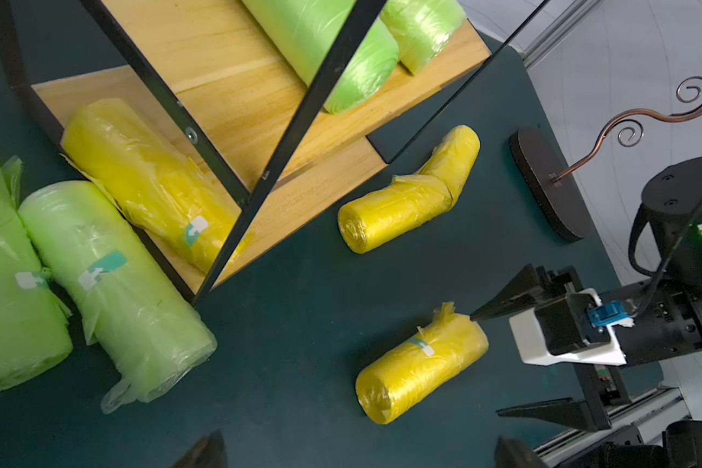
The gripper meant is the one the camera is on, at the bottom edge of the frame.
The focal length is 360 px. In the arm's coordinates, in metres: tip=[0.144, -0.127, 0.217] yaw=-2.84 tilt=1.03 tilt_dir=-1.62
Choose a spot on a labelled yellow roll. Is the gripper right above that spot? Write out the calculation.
Labelled yellow roll: at (448, 344)
Spot straight below the gripper: (211, 453)
Offset right in the image: about 0.192 m
Offset up in the image: about 0.086 m
Image right, in the arm's axes = (cos(yaw), sin(yaw)) = (cos(-2.84), sin(-2.84)) = (-0.955, -0.297)
Image up, in the arm's axes = (-sin(yaw), cos(yaw)) = (0.297, -0.955)
Move = offset right * image right + offset up * image up = 0.192 * (-0.955, -0.297) + 0.086 * (0.297, -0.955) = (-0.158, -0.139) m
Target = tip + move = (0.144, -0.127) + (-0.158, -0.139) = (-0.014, -0.266) m
Distance to move = sqrt((-0.158)^2 + (-0.139)^2) = 0.210 m
Lined up (within 0.02 m)? 0.210 >= 0.02, so no
